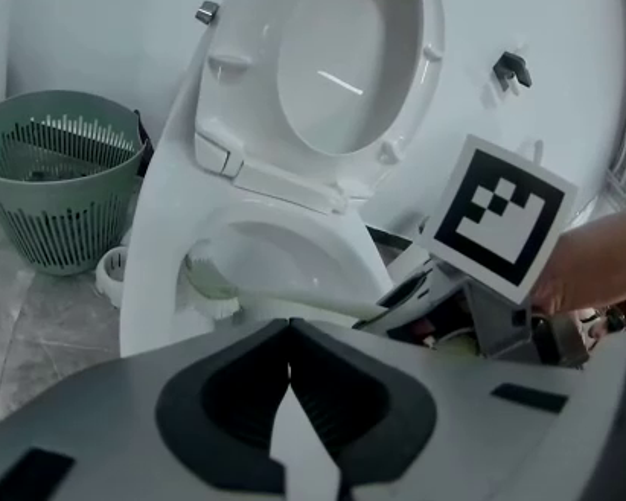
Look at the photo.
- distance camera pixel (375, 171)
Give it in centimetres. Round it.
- approx. 39 centimetres
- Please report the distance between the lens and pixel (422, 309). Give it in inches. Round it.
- approx. 5 inches
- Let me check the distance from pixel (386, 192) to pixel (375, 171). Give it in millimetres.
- approx. 736 millimetres
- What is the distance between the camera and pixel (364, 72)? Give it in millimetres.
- approx. 303 millimetres
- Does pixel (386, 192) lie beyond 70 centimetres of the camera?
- yes
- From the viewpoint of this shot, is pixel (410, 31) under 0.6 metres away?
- yes
